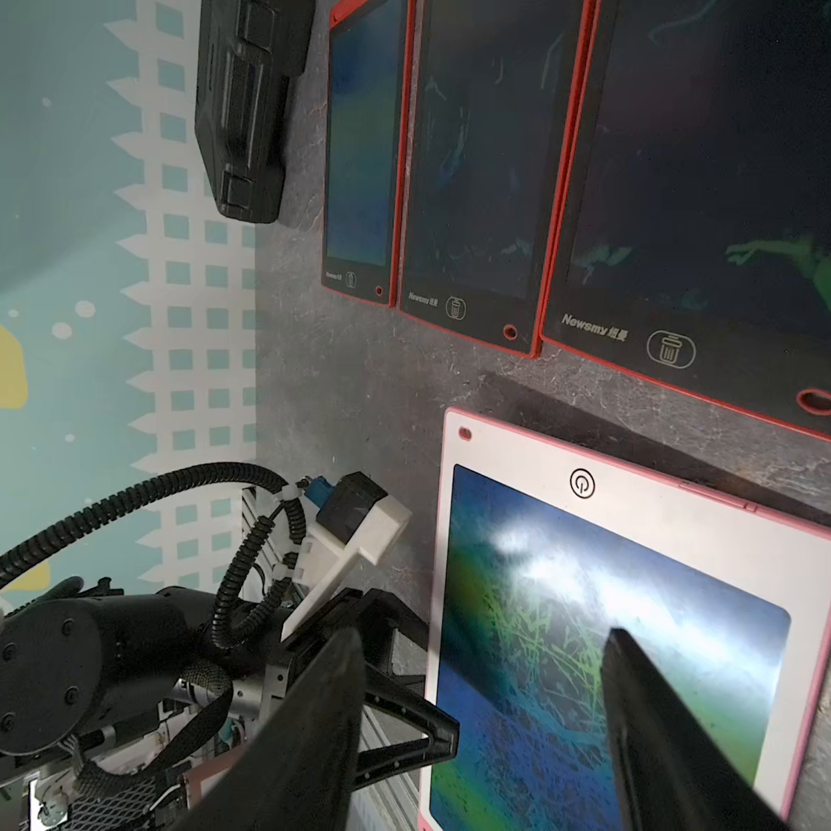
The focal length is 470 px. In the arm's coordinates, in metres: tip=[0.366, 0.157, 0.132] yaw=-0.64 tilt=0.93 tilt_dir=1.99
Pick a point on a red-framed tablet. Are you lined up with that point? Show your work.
Red-framed tablet: at (386, 70)
Spot straight below the gripper: (734, 539)
Offset right in the picture ≈ -0.249 m
Offset up in the picture ≈ 0.264 m
Picture right, in the arm's axes = (cos(yaw), sin(yaw)) = (cos(-0.64), sin(-0.64)) = (0.802, -0.597)
Picture up, in the arm's axes = (-sin(yaw), cos(yaw)) = (0.597, 0.802)
Move = offset right × picture right + offset up × picture up = -0.249 × (0.802, -0.597) + 0.264 × (0.597, 0.802) = (-0.042, 0.360) m
Target = tip + move = (0.366, 0.157) + (-0.042, 0.360) = (0.324, 0.517) m
Distance to move = √((-0.042)² + 0.360²) = 0.362 m
Lined up (within 0.02 m)? 0.362 ≥ 0.02, so no
